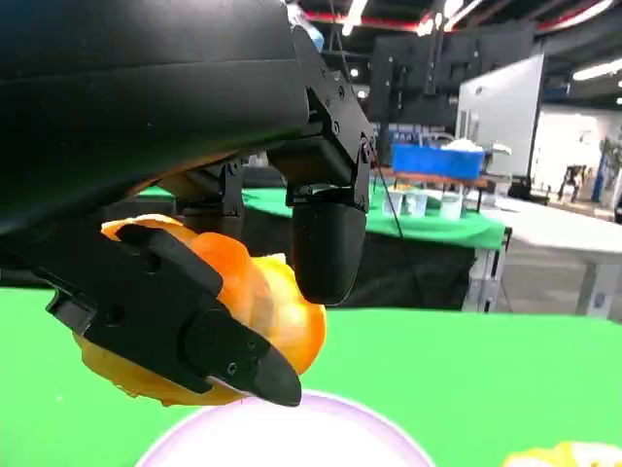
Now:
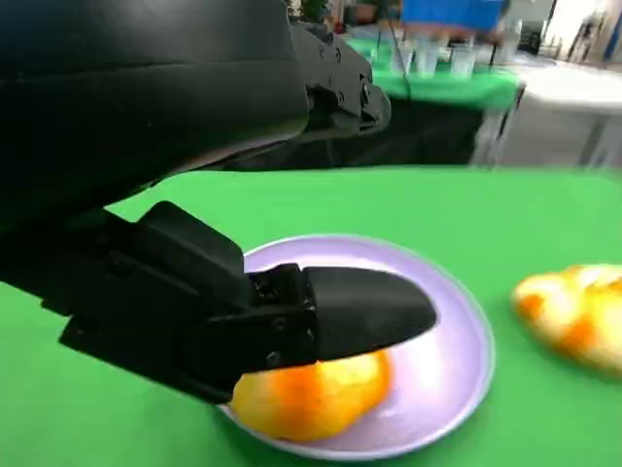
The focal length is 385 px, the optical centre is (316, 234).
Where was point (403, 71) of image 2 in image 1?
[394, 212]
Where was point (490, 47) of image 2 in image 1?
[477, 193]
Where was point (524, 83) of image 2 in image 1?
[511, 225]
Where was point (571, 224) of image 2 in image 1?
[567, 380]
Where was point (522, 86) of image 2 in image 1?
[509, 228]
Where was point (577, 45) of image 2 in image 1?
[565, 189]
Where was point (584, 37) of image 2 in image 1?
[570, 182]
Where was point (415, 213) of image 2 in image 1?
[395, 362]
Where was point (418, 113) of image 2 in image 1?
[410, 251]
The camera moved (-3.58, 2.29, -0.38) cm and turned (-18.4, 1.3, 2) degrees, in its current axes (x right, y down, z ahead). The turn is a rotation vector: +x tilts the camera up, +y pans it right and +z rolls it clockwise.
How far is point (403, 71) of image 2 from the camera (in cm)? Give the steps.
Same point in image 1: (394, 212)
Lens distortion: small
Without the rotation = (394, 212) rotated by (18.4, -1.3, -2) degrees = (387, 79)
Shift in x = 387 − 403 = -16 px
Pixels from centre = 387 − 316 = 71 px
Depth = (focal length × move right − pixels from centre × move ahead) / shift = (385 × (-3.58) − 71 × (-0.38)) / (-16) = (-1378.3 − (-26.98)) / (-16) = -1351.32 / (-16) = 84.5 cm
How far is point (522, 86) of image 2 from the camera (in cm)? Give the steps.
Same point in image 1: (509, 228)
Lens distortion: small
Without the rotation = (509, 228) rotated by (18.4, -1.3, -2) degrees = (507, 93)
Shift in x = 507 − 522 = -15 px
Pixels from centre = 507 − 316 = 191 px
Depth = (focal length × move right − pixels from centre × move ahead) / shift = (385 × (-3.58) − 191 × (-0.38)) / (-15) = (-1378.3 − (-72.58)) / (-15) = -1305.72 / (-15) = 87.0 cm
